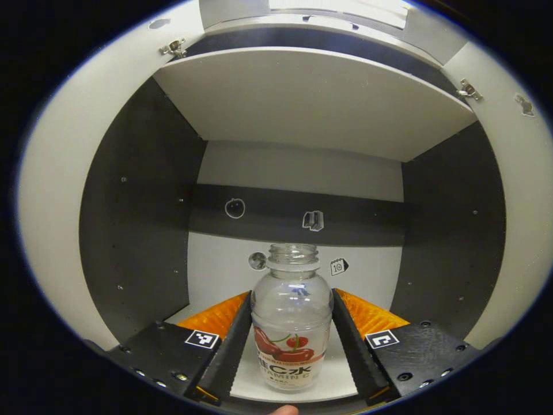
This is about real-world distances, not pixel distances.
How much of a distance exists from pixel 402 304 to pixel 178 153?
1.817 feet

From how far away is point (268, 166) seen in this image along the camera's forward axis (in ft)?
1.157

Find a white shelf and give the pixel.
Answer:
(329,380)

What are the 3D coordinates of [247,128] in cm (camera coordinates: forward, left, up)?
(30.9, 5.5, 16.5)

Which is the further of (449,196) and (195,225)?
(195,225)

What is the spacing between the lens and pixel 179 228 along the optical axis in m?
0.310

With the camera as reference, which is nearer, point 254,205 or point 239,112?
point 239,112

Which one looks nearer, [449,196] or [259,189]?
[449,196]

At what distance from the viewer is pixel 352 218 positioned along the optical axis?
34.0 centimetres

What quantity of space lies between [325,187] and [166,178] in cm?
28.7

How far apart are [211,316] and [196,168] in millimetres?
326

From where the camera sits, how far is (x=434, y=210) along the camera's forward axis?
24.1 centimetres

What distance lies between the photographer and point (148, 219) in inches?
8.60

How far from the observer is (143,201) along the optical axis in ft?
0.662

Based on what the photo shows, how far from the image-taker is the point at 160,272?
0.242 m

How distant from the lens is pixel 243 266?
33.2 centimetres

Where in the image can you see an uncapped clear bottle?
[291, 323]

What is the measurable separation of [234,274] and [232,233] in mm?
93

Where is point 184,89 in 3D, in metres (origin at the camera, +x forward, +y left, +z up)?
(0.189, 0.139, 0.193)
